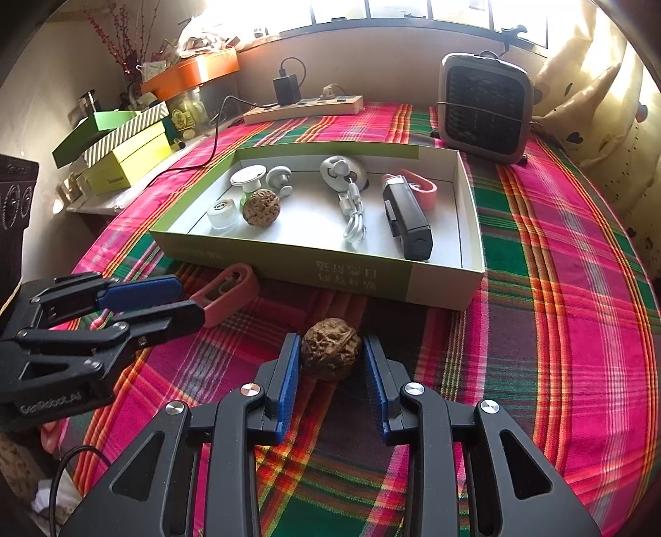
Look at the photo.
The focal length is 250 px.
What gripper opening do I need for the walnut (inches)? My estimate is 1.1 inches.
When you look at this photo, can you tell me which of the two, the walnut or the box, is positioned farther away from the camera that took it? the box
